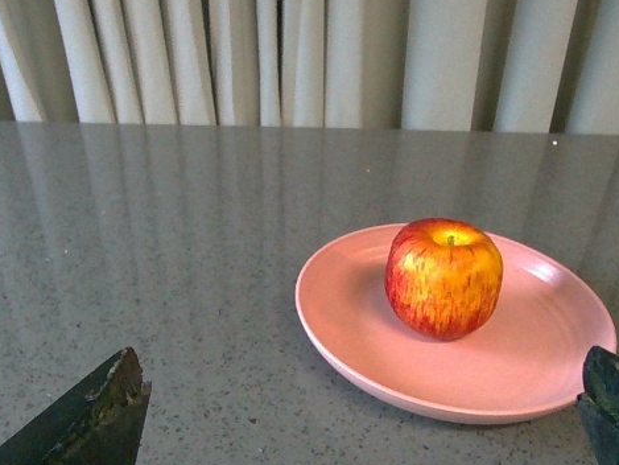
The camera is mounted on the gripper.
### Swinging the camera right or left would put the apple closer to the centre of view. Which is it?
right

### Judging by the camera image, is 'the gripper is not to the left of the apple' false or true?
false

